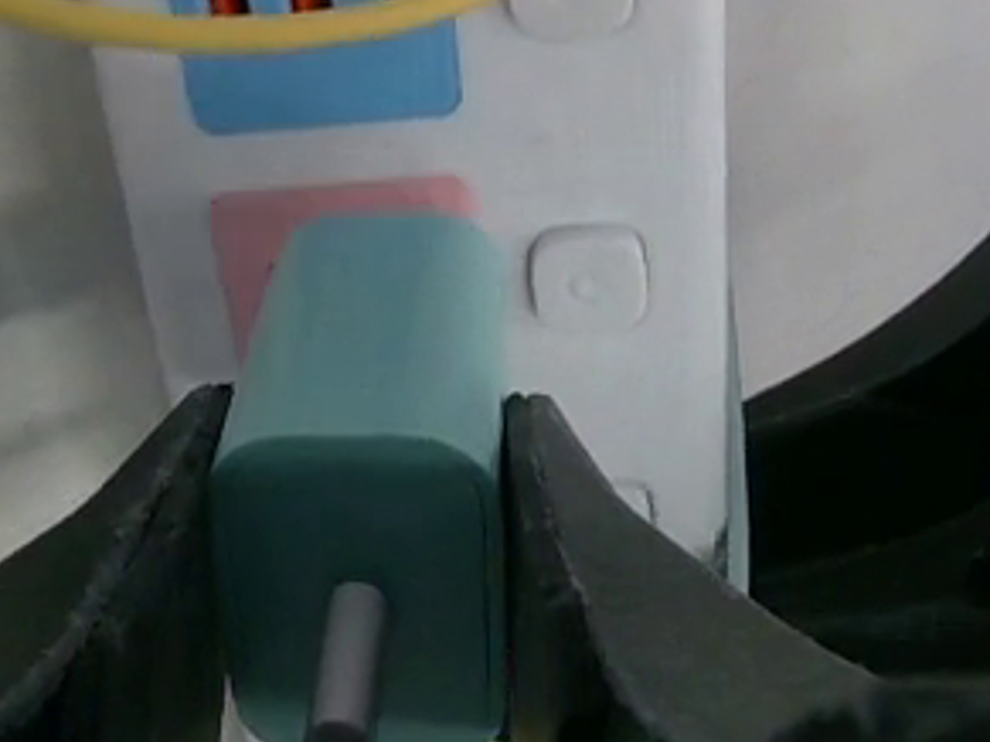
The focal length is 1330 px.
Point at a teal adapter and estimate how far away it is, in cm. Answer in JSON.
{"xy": [365, 430], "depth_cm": 11.7}
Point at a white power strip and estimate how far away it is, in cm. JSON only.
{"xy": [552, 117], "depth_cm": 16.0}
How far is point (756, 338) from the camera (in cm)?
36.3
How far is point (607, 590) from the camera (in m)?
0.089
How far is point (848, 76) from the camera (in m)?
0.371
